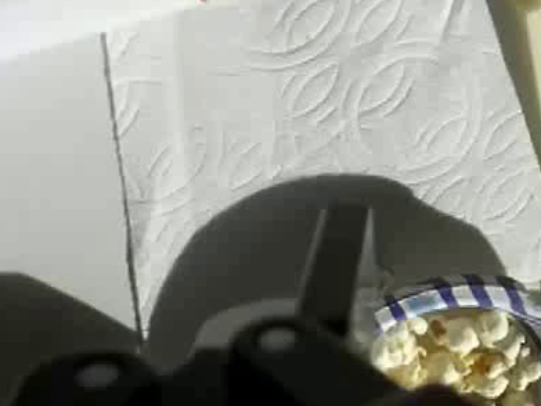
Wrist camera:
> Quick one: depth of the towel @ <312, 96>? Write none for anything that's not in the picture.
39.9 centimeters
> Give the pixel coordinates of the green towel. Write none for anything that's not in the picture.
none
